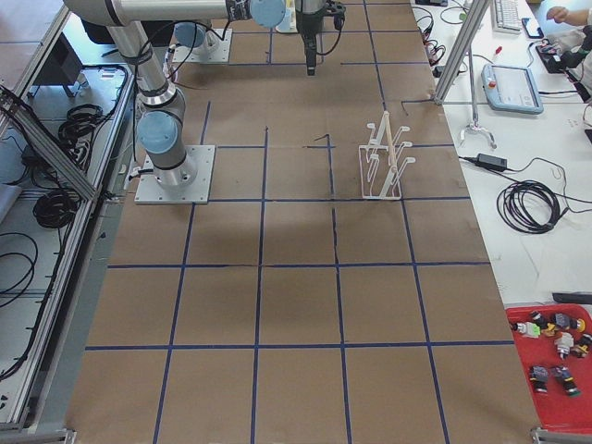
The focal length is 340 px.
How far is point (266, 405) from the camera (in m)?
0.871
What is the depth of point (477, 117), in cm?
144.6
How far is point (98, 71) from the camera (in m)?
2.512
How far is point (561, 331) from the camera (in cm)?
100.7
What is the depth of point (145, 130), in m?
1.026
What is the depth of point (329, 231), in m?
1.118
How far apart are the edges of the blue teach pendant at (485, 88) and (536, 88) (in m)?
0.227
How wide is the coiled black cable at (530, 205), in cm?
20.3
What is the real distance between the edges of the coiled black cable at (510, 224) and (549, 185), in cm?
22.9
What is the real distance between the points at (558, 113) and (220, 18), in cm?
149.3
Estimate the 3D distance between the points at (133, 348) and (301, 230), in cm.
59.3
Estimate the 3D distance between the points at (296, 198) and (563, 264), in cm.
91.0
